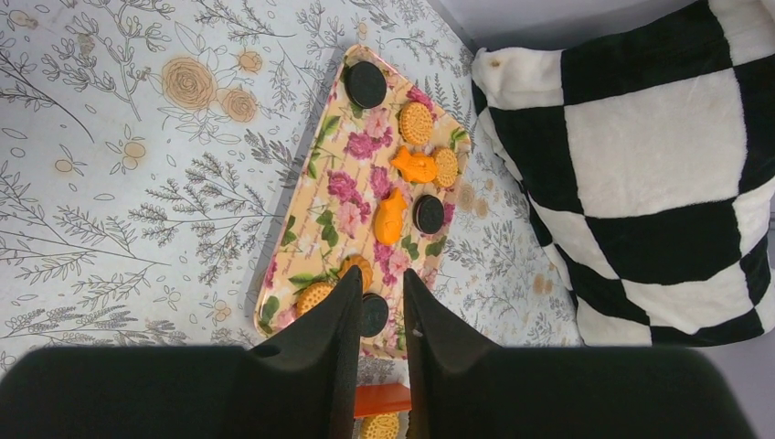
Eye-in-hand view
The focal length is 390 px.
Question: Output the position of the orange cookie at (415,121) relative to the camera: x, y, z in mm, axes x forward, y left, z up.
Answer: (444, -29, 116)

